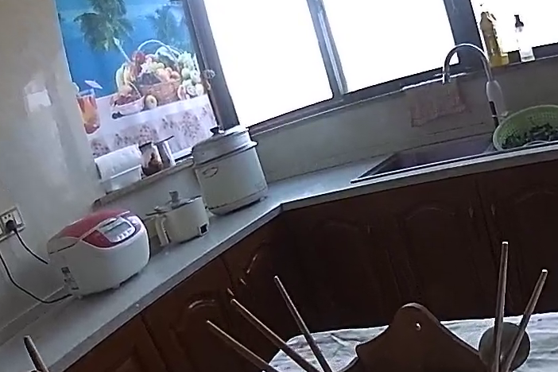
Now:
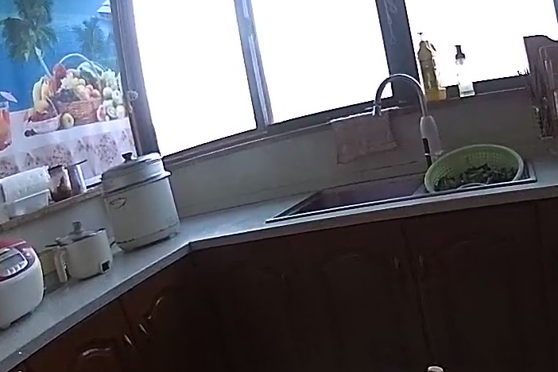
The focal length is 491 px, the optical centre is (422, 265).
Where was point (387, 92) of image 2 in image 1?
[454, 60]
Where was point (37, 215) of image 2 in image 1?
[132, 188]
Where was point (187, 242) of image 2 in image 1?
[278, 204]
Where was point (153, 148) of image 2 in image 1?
[234, 120]
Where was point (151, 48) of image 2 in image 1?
[223, 29]
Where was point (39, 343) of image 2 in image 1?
[150, 299]
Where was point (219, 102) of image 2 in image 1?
[296, 73]
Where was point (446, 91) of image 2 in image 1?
[508, 56]
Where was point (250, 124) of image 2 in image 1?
[327, 94]
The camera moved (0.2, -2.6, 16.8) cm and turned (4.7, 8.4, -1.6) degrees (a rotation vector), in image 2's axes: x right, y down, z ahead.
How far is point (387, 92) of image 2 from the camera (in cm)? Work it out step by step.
Match in image 1: (454, 60)
Lens distortion: too large to triangulate
Depth by eye ~ 182.7 cm
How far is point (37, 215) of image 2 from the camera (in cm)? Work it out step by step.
Match in image 1: (132, 188)
Lens distortion: too large to triangulate
Depth by eye ~ 134.1 cm
